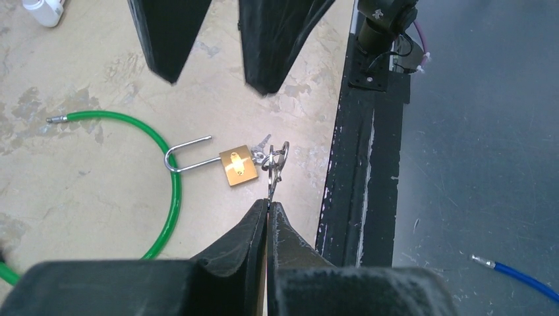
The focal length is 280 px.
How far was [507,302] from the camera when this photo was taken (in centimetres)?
38.9

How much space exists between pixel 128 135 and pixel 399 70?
490 millimetres

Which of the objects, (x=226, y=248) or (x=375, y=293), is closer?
(x=375, y=293)

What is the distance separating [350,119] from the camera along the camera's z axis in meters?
0.487

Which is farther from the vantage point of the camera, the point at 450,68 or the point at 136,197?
the point at 450,68

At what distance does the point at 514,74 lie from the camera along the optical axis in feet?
1.770

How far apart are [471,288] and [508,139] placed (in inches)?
10.51

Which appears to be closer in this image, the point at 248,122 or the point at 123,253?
the point at 123,253

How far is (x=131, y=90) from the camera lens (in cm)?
48.8

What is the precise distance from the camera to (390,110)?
19.42 inches

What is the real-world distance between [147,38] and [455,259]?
0.466 m

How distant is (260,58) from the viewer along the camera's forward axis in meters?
0.085

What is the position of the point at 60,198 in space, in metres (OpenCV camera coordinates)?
(-0.330, 0.056, 0.414)

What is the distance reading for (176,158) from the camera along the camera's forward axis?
44.6 centimetres

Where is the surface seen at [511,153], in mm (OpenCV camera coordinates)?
(388, -12, 477)

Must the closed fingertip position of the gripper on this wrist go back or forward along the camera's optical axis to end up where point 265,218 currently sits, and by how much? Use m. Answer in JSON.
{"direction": "back", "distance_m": 0.034}

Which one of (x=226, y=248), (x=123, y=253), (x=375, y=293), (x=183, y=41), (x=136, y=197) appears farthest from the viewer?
(x=136, y=197)

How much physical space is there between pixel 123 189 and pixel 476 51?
2.259 ft

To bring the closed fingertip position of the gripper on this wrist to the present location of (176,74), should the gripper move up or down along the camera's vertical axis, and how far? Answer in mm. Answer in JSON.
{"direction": "up", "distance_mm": 61}

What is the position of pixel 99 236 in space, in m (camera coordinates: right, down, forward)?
(-0.261, 0.107, 0.398)

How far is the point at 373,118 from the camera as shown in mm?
485

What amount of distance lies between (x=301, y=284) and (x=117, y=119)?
20.50 inches

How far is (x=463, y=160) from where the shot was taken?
46.6cm

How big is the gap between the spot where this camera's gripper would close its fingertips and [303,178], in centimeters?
30.2

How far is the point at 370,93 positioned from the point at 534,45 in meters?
0.380

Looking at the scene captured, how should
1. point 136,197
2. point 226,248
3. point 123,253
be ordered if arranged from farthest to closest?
point 136,197 > point 123,253 > point 226,248

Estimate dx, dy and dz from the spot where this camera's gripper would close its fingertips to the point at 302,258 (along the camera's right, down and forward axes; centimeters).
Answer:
(1.3, 0.2, -7.1)
